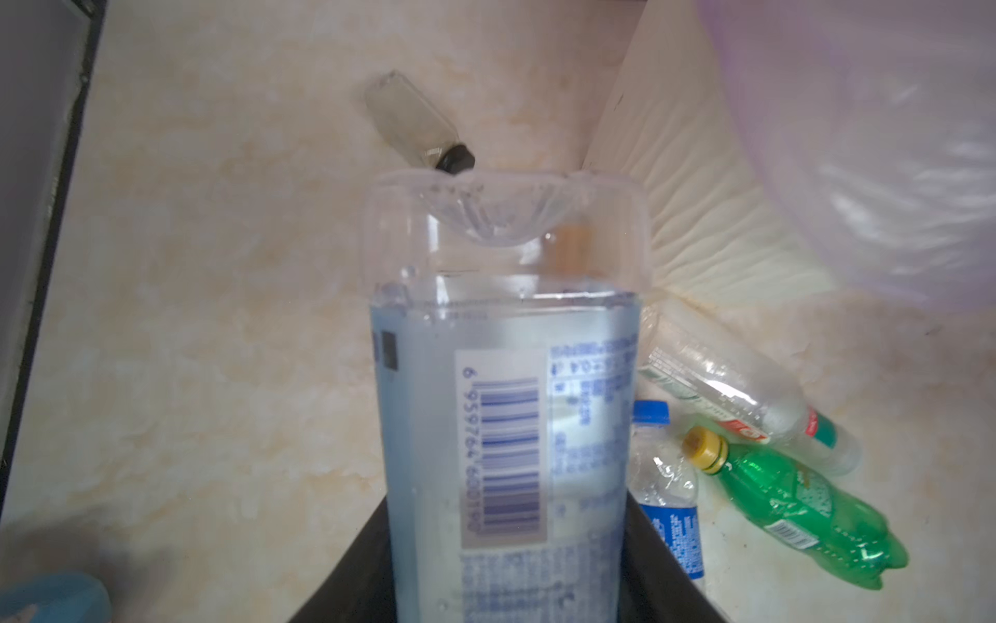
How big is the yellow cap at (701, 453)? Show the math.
Actual span ≈ 2.9 cm
Edges: (695, 466), (714, 432)
Span in the image = √((714 − 695)² + (466 − 432)²) = 39 px
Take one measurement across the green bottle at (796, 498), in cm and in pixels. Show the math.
Actual span ≈ 5.4 cm
Edges: (773, 535), (814, 471)
Span in the image = √((814 − 773)² + (535 − 471)²) = 76 px
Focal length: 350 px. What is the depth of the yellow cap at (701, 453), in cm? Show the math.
Depth = focal length × actual span / span in the image = 350 × 2.9 / 39 = 26.0 cm
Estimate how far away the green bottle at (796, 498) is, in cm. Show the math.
Depth = focal length × actual span / span in the image = 350 × 5.4 / 76 = 24.9 cm
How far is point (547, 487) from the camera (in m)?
0.06
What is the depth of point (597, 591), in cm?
6.8
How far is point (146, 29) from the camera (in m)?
0.35
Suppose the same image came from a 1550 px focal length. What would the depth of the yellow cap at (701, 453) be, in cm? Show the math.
Depth = focal length × actual span / span in the image = 1550 × 2.9 / 39 = 115.3 cm
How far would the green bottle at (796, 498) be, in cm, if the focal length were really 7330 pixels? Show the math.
Depth = focal length × actual span / span in the image = 7330 × 5.4 / 76 = 520.8 cm
